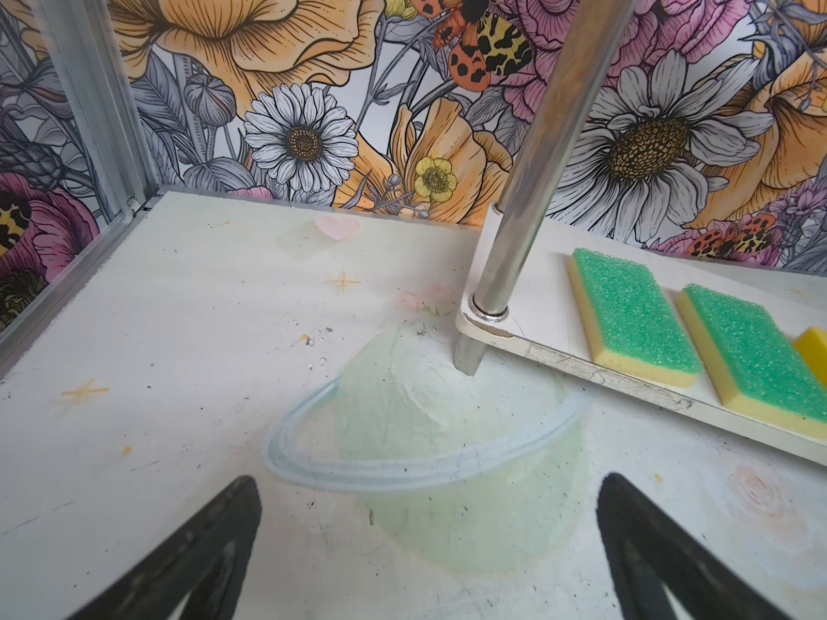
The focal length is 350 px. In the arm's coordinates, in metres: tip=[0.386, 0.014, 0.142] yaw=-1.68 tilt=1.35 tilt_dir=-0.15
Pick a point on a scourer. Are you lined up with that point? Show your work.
Scourer: at (637, 339)
Where the gripper would land if lowered straight down: (378, 617)
Gap right in the picture ≈ 0.152 m
Gap up in the picture ≈ 0.124 m
Picture right, in the arm's axes = (cos(yaw), sin(yaw)) = (cos(-1.68), sin(-1.68)) = (-0.109, -0.994)
Picture up, in the arm's axes = (-sin(yaw), cos(yaw)) = (0.994, -0.109)
Move = gap right * picture right + gap up * picture up = 0.152 * (-0.109, -0.994) + 0.124 * (0.994, -0.109) = (0.107, -0.165) m
Goal = tip + move = (0.386, 0.014) + (0.107, -0.165) = (0.493, -0.151) m
Distance to move = sqrt(0.107^2 + (-0.165)^2) = 0.197 m
Lined up (within 0.02 m)? 0.197 >= 0.02, so no
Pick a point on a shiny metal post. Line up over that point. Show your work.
Shiny metal post: at (589, 22)
Where the gripper would land if lowered straight down: (378, 617)
Gap right in the picture ≈ 0.052 m
Gap up in the picture ≈ 0.148 m
Picture right, in the arm's axes = (cos(yaw), sin(yaw)) = (cos(-1.68), sin(-1.68)) = (-0.109, -0.994)
Picture up, in the arm's axes = (-sin(yaw), cos(yaw)) = (0.994, -0.109)
Move = gap right * picture right + gap up * picture up = 0.052 * (-0.109, -0.994) + 0.148 * (0.994, -0.109) = (0.141, -0.068) m
Goal = tip + move = (0.386, 0.014) + (0.141, -0.068) = (0.527, -0.054) m
Distance to move = sqrt(0.141^2 + (-0.068)^2) = 0.157 m
Already lined up (within 0.02 m)? 0.157 >= 0.02, so no
